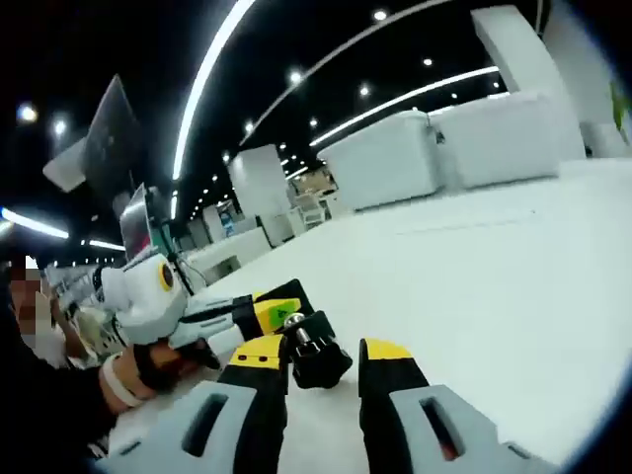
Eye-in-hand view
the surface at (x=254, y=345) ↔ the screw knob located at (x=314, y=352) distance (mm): 32
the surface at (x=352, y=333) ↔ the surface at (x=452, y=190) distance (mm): 593
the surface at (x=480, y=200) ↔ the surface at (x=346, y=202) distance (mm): 545
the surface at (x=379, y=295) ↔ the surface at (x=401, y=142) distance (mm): 522
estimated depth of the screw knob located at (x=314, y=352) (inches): 3.9
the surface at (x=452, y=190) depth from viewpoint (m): 0.560
